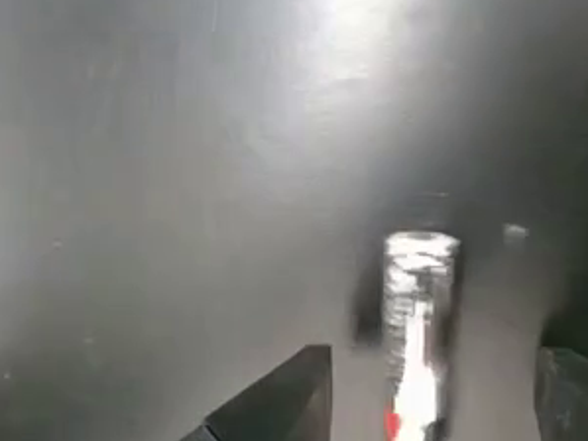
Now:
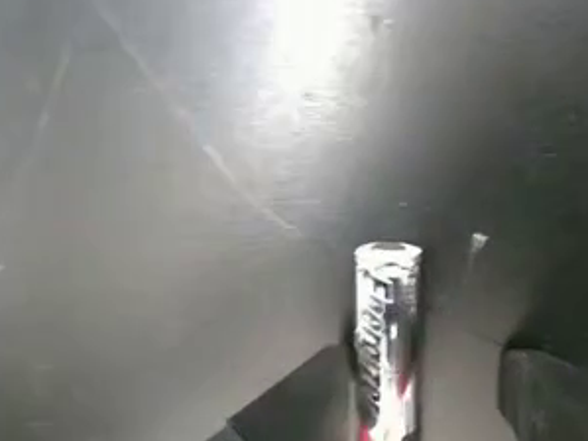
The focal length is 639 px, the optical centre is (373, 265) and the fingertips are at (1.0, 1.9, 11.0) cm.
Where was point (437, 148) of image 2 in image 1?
[468, 141]
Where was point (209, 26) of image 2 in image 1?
[254, 18]
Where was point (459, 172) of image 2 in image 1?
[490, 165]
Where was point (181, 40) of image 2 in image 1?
[228, 32]
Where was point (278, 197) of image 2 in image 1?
[315, 185]
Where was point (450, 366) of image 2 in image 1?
[482, 351]
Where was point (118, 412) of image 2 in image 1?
[158, 383]
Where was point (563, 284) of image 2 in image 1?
out of view
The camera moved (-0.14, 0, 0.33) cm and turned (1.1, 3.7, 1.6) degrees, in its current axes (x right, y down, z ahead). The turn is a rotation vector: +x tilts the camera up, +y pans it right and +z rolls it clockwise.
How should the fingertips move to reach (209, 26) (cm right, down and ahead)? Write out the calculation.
Same point in image 1: (254, 18)
Lens distortion: small
With the camera's turn undone = (254, 18) rotated by (-1.1, -3.7, -1.6) degrees = (205, 33)
Parallax in y = 33 - 26 = 7 px, too small to triangulate
Depth: about 9.3 cm
Right of the camera = (x - centre x) * depth / focal length = (209 - 373) * 9.3 / 639 = -2.4 cm
Down from the camera = (y - centre y) * depth / focal length = (26 - 265) * 9.3 / 639 = -3.5 cm
From the fingertips = (right, down, depth) - fingertips = (-2.4, -3.5, 9.3) - (1.0, 1.9, 11.0) = (-3.4, -5.4, -1.7) cm
Between the fingers? no
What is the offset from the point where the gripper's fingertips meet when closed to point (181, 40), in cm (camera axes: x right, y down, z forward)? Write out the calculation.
Same point in image 1: (228, 32)
Lens distortion: small
With the camera's turn undone = (228, 32) rotated by (-1.1, -3.7, -1.6) degrees = (179, 47)
Parallax in y = 47 - 40 = 7 px, too small to triangulate
Depth: about 9.5 cm
Right of the camera = (x - centre x) * depth / focal length = (181 - 373) * 9.5 / 639 = -2.9 cm
Down from the camera = (y - centre y) * depth / focal length = (40 - 265) * 9.5 / 639 = -3.3 cm
From the fingertips = (right, down, depth) - fingertips = (-2.9, -3.3, 9.5) - (1.0, 1.9, 11.0) = (-3.9, -5.2, -1.5) cm
Between the fingers? no
